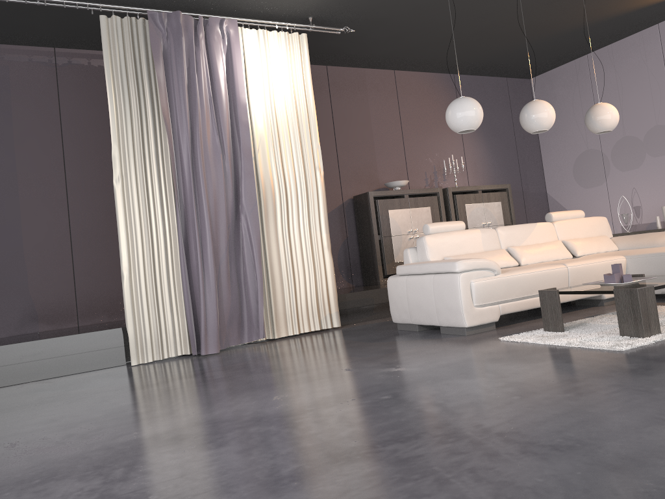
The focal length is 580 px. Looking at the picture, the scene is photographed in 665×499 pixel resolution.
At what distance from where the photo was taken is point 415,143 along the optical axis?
24.7 ft

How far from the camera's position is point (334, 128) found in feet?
22.9

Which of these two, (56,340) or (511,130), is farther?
(511,130)

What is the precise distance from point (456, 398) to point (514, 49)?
591 centimetres

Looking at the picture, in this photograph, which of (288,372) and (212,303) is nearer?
(288,372)

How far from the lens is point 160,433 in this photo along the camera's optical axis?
2.41 m

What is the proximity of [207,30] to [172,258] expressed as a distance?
6.52 ft

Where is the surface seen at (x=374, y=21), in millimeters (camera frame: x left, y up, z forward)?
(-426, 2034, 5853)

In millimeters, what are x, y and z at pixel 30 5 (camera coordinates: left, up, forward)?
(2482, 1769, 4723)

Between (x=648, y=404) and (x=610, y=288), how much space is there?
158 cm

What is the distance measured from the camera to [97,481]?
1896 millimetres

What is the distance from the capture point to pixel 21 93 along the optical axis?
541 centimetres

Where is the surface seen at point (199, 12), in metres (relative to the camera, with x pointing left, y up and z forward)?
(1.20, 1.89, 5.21)

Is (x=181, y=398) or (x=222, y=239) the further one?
(x=222, y=239)

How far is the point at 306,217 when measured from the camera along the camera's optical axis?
5.35 metres

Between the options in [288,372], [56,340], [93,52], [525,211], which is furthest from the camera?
[525,211]

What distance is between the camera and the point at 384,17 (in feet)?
19.0

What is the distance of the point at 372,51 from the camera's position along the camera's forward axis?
6.70 m

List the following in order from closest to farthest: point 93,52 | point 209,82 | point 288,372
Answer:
point 288,372 < point 209,82 < point 93,52

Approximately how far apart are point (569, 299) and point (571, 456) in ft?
10.3

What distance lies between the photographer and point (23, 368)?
428cm

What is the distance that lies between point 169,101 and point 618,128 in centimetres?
573

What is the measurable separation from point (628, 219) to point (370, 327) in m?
4.25
